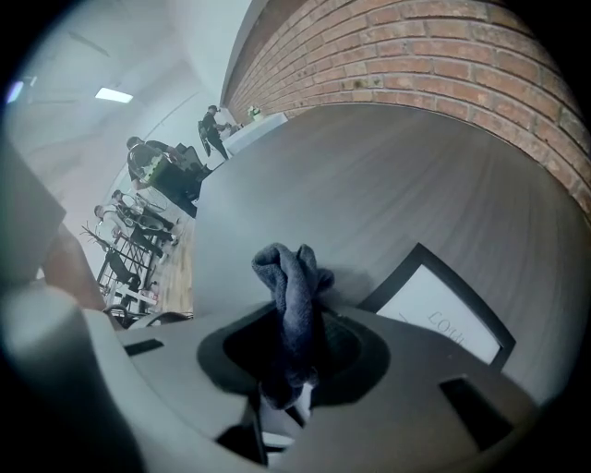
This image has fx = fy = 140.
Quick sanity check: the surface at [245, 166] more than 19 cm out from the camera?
Yes.
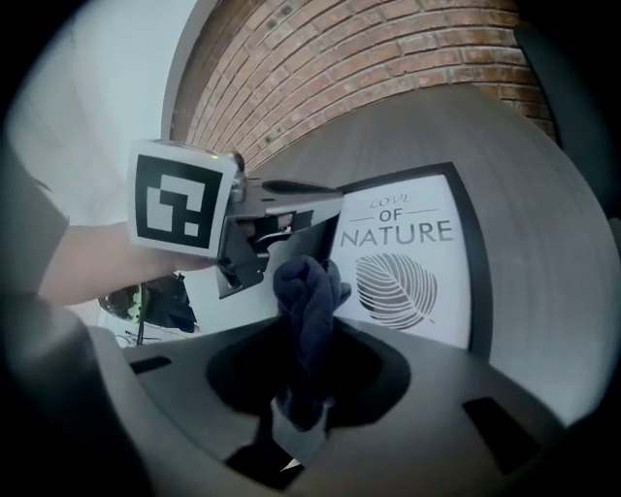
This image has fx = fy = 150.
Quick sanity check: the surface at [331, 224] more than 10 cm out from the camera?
Yes.
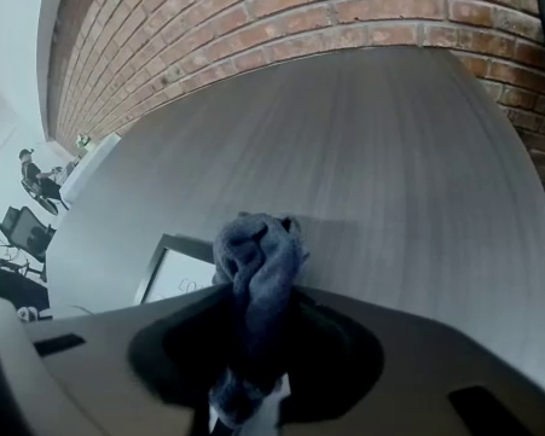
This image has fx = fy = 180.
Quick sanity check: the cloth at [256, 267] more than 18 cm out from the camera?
No.
